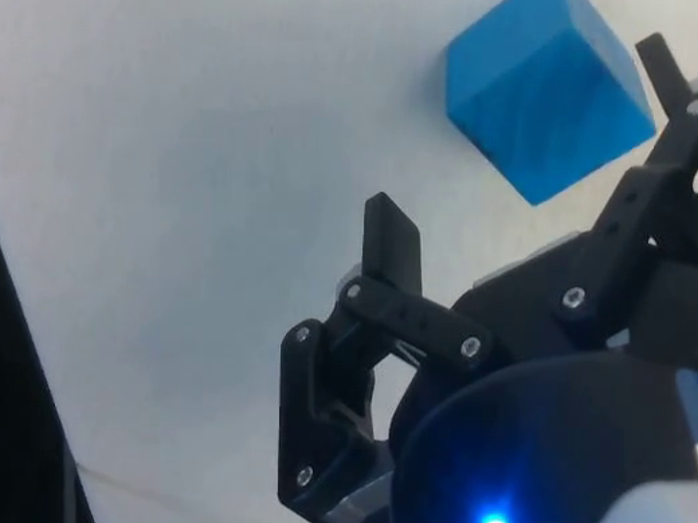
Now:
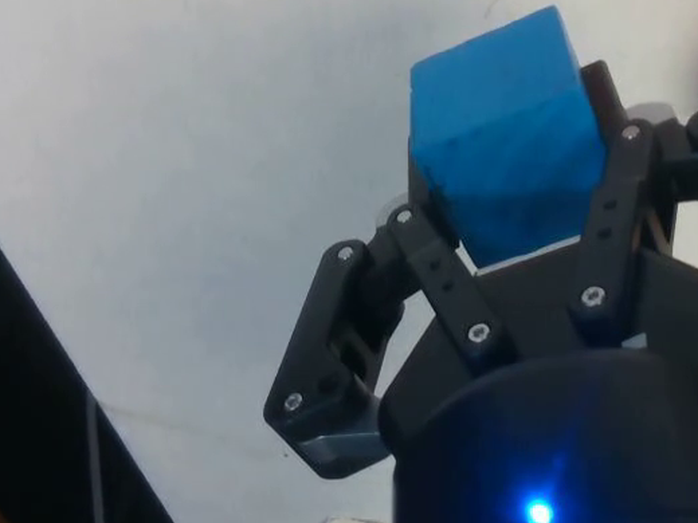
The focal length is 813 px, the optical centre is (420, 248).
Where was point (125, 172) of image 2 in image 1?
[210, 187]
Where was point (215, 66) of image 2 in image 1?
[380, 81]
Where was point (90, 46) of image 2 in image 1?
[223, 25]
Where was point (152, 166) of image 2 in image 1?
[248, 186]
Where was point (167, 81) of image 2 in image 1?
[310, 87]
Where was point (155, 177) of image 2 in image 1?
[247, 200]
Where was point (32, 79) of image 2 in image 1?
[126, 52]
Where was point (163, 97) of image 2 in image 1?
[296, 106]
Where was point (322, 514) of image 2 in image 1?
out of view
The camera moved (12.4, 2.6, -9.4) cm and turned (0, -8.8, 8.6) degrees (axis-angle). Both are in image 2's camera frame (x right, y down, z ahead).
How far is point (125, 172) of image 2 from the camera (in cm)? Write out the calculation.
Match in image 1: (210, 187)
Lens distortion: small
Corrected for the turn = (210, 187) rotated by (0, 8.8, -8.6) degrees = (332, 211)
Shift in x = 332 - 125 = 207 px
Pixels from centre = 332 - 420 = -88 px
Depth = (focal length * move right - pixels from centre * move ahead) / shift = (813 * 12.4 - (-88) * (-9.4)) / 207 = (10081.2 - 827.2) / 207 = 9254 / 207 = 44.7 cm
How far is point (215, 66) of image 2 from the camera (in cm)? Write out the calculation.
Match in image 1: (380, 81)
Lens distortion: small
Corrected for the turn = (380, 81) rotated by (0, 8.8, -8.6) degrees = (480, 79)
Shift in x = 480 - 215 = 265 px
Pixels from centre = 480 - 420 = 60 px
Depth = (focal length * move right - pixels from centre * move ahead) / shift = (813 * 12.4 - 60 * (-9.4)) / 265 = (10081.2 - (-564)) / 265 = 10645.2 / 265 = 40.2 cm
